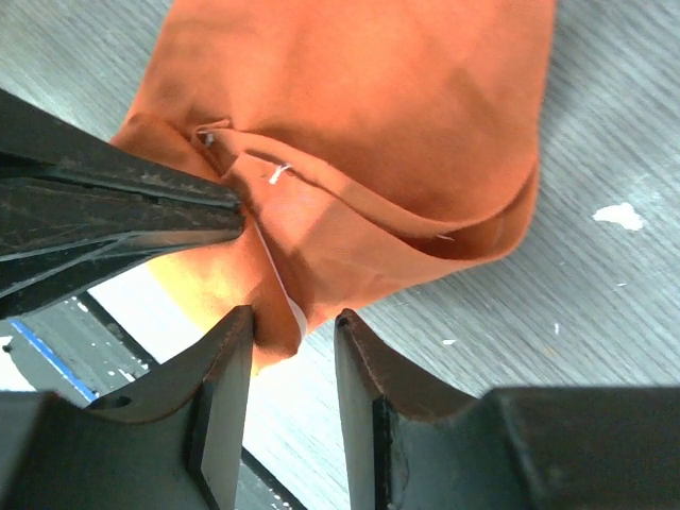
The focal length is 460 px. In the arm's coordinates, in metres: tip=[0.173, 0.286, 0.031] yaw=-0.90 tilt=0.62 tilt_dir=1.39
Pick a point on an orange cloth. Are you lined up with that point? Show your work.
Orange cloth: at (351, 106)
Spot straight below the gripper: (291, 316)
Gap right in the picture ≈ 0.012 m
Gap up in the picture ≈ 0.065 m
Picture right, in the arm's axes = (cos(yaw), sin(yaw)) = (cos(-0.90), sin(-0.90)) = (0.622, -0.783)
Picture up, in the arm's axes = (-sin(yaw), cos(yaw)) = (0.783, 0.622)
Move = gap right × picture right + gap up × picture up = 0.012 × (0.622, -0.783) + 0.065 × (0.783, 0.622) = (0.058, 0.031) m
Target = tip + move = (0.173, 0.286) + (0.058, 0.031) = (0.231, 0.317) m
Length of the move = √(0.058² + 0.031²) = 0.066 m
Lined up (within 0.02 m)? 0.066 ≥ 0.02, so no
